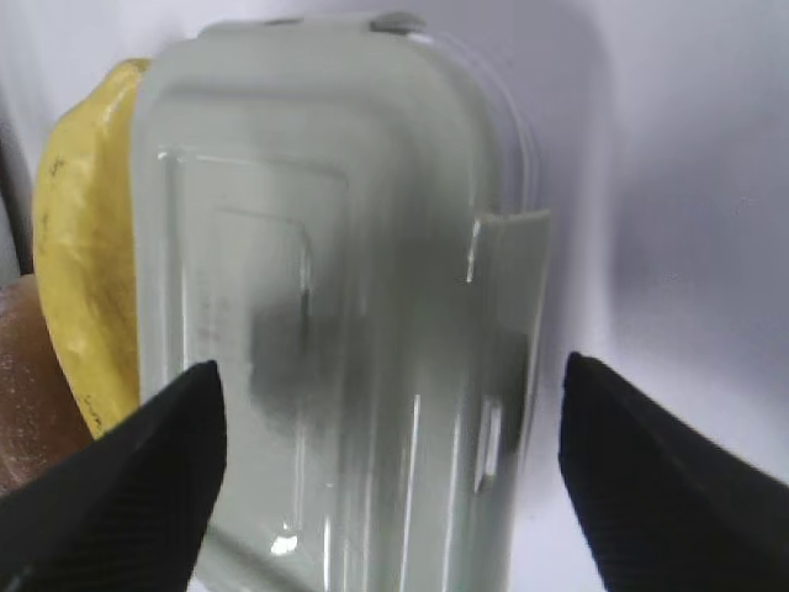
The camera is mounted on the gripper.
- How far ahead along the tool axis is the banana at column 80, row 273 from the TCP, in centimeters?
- 10.4 centimeters.
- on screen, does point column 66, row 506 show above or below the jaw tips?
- Below.
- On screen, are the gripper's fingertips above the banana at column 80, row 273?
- No.
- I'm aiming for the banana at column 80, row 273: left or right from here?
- Left.
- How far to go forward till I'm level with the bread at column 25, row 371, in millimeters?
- 101 millimeters.
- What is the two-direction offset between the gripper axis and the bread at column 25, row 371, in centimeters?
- Left by 13.8 centimeters; down by 5.7 centimeters.
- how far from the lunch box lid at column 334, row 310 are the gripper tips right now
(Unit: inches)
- 0.9 inches.
